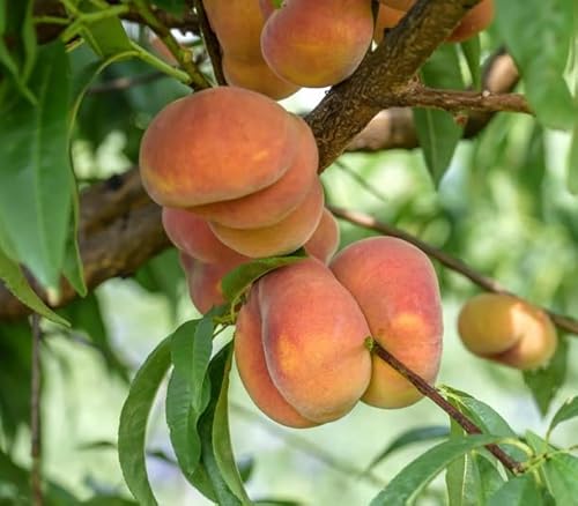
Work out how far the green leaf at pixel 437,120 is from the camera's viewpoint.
approximately 0.919 m
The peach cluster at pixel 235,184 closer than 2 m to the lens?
yep
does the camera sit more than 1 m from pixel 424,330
nope
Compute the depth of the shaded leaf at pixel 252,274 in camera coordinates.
approximately 0.738 m
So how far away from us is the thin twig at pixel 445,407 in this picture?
approximately 0.707 m
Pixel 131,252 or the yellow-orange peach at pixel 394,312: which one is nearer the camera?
the yellow-orange peach at pixel 394,312
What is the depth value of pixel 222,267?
approximately 0.776 m
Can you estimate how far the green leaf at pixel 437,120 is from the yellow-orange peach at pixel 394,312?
approximately 0.214 m
